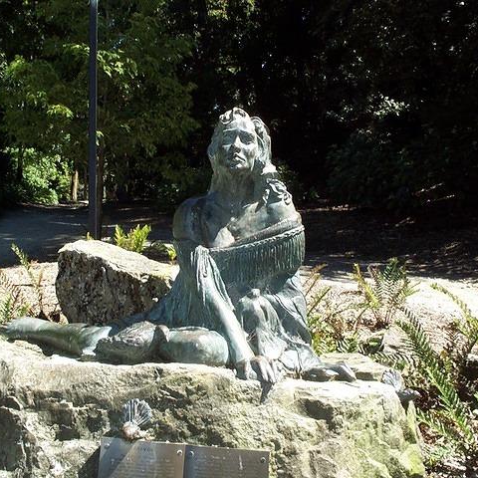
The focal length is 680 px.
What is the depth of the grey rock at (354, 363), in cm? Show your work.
Edges: (324, 354), (380, 381)
Physical size ~ 35.5 cm
Size in the image = sqrt((380 - 324)**2 + (381 - 354)**2) = 62 px
Depth = focal length * physical size / size in the image = 680 * 35.5 / 62 = 389.4 cm
